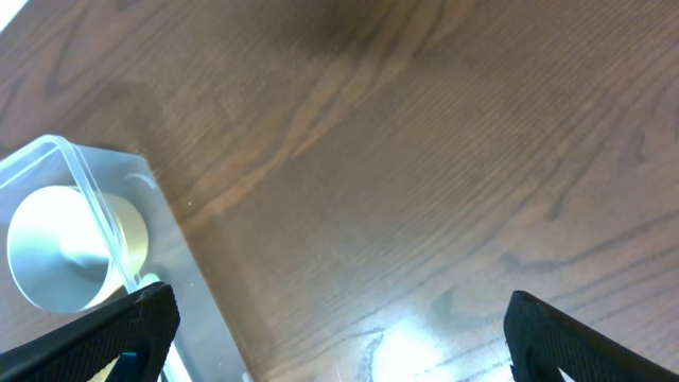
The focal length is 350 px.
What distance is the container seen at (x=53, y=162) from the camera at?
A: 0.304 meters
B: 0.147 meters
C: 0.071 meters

A: 0.304 meters

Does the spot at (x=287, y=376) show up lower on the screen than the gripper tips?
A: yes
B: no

A: yes

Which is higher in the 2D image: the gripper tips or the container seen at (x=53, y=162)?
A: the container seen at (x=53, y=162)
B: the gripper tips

A: the container seen at (x=53, y=162)

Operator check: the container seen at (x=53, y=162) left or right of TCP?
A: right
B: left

B: left

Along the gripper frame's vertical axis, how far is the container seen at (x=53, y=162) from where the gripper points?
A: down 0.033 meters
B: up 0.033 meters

A: down 0.033 meters

